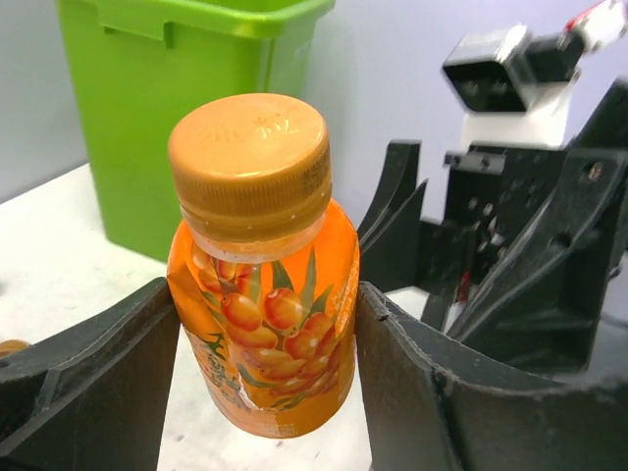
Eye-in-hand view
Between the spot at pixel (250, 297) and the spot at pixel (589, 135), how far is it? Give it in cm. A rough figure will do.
Best guess: 25 cm.
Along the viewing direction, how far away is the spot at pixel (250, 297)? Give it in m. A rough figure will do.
0.11 m or so.
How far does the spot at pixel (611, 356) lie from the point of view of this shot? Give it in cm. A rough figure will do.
It's 68 cm away.
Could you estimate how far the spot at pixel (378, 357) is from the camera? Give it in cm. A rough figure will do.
Roughly 11 cm from the viewpoint.
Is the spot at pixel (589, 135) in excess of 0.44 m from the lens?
no
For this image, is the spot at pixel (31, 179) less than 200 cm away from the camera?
yes
